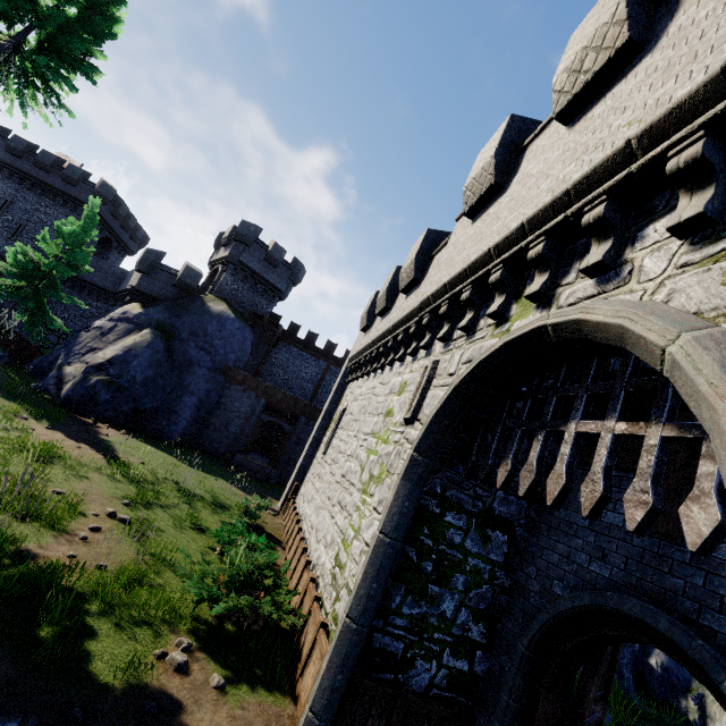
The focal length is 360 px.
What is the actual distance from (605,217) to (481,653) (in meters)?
7.08

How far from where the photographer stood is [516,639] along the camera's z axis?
237 inches

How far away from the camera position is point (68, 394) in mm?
19734

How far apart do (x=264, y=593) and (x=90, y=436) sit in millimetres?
13219

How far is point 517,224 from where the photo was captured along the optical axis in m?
5.85

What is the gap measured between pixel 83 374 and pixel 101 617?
18972mm

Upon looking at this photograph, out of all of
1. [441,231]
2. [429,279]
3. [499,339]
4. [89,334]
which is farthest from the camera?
[89,334]

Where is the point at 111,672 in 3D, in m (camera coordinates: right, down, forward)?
(-3.56, 4.38, 5.14)

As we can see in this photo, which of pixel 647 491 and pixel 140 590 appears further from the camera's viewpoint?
pixel 140 590

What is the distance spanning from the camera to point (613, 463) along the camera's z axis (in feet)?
12.5

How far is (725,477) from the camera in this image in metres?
2.18

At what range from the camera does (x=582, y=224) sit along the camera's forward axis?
4.46m

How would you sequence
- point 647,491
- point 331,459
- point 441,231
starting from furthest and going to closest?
point 331,459 → point 441,231 → point 647,491

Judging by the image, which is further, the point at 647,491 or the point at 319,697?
the point at 319,697

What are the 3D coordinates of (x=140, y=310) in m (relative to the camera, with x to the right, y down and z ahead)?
(-15.40, -3.64, 25.08)

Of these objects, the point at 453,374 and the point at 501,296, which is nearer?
the point at 501,296

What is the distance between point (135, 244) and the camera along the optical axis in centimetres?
4403

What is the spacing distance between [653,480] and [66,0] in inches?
988

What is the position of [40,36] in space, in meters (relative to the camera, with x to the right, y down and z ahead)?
(-13.37, -13.51, 15.04)

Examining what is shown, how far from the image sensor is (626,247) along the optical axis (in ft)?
13.4

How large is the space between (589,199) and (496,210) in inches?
126

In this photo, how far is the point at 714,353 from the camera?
8.09ft

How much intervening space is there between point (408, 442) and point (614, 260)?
4686 mm
